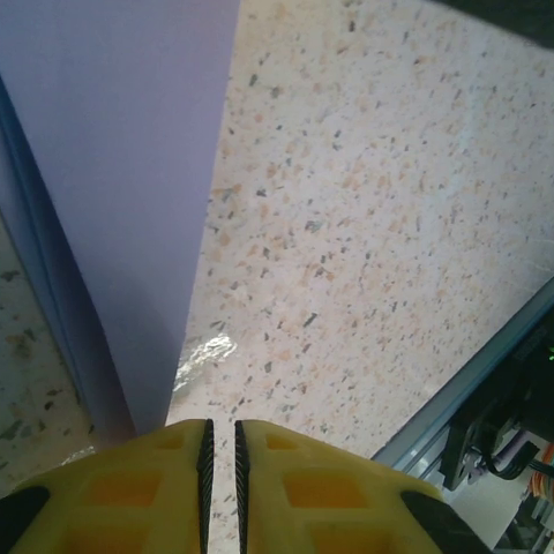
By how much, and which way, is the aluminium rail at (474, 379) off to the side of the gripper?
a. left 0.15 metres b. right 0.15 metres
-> b.
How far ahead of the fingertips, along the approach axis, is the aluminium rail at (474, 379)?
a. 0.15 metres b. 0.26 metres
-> a.
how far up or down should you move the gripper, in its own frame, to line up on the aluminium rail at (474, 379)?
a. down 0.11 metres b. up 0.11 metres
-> a.
